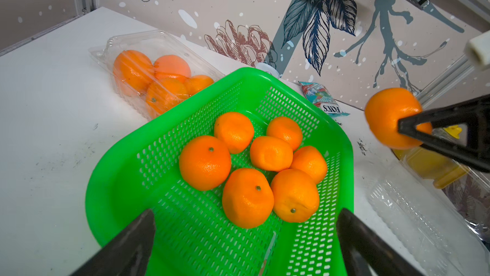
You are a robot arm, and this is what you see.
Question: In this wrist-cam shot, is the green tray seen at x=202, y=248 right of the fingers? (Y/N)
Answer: N

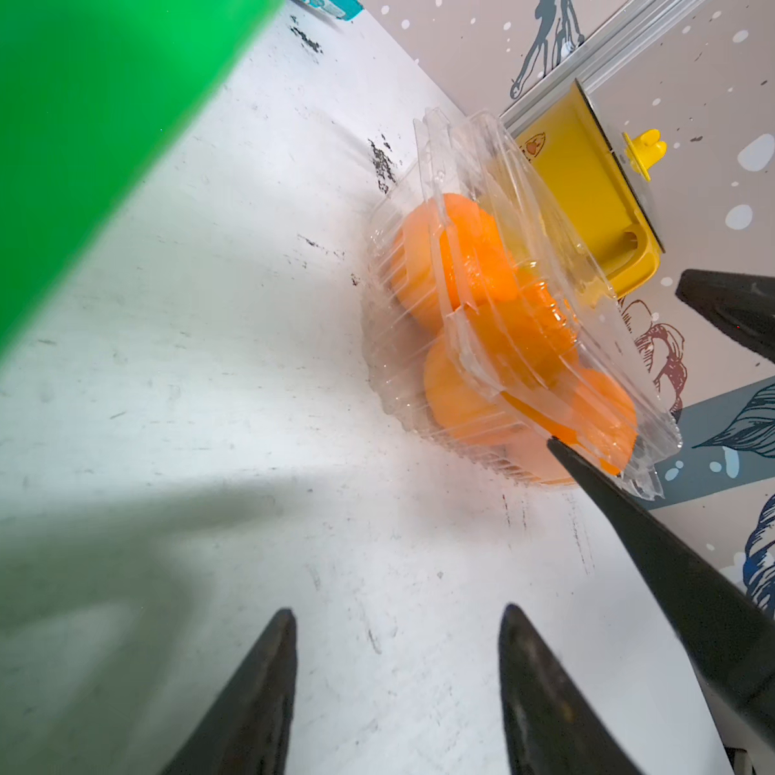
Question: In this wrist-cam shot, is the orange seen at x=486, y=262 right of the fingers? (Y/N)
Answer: Y

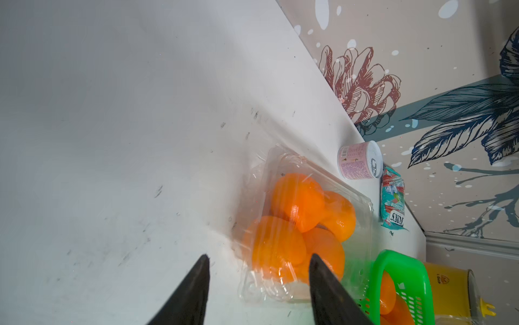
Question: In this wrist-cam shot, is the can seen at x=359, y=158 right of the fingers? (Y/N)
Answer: Y

